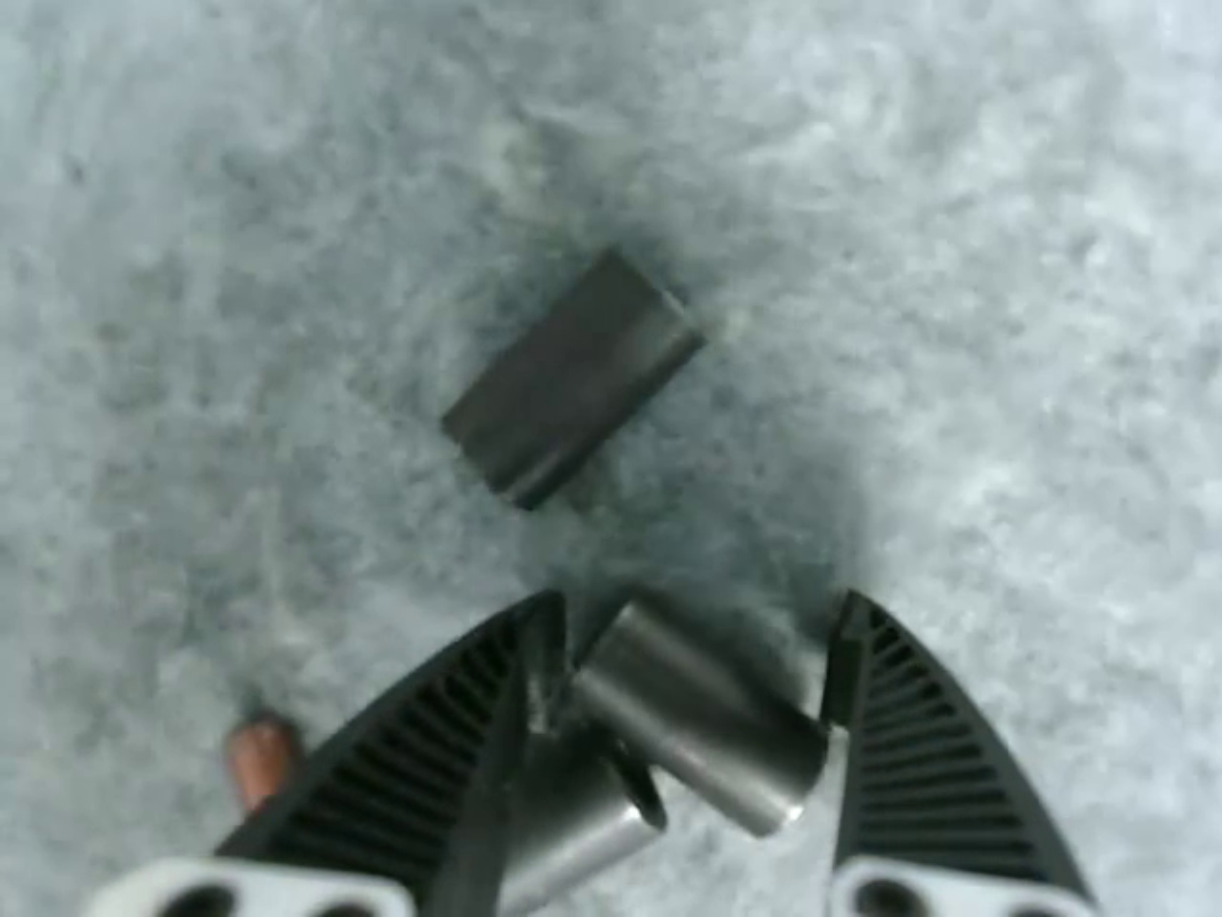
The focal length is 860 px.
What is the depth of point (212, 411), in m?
0.120
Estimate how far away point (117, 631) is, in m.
0.122
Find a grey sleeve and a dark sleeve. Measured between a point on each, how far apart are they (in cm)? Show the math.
Grey sleeve: pixel (705, 719), depth ≈ 10.6 cm
Dark sleeve: pixel (575, 375), depth ≈ 10.6 cm
Gap in the image plane ≈ 4.5 cm
Depth gap = 10.6 - 10.6 = 0.0 cm
Total distance = √(gap in the image plane² + depth gap²) = √(4.5² + 0.0²) = 4.5 cm
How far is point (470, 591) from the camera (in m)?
0.121
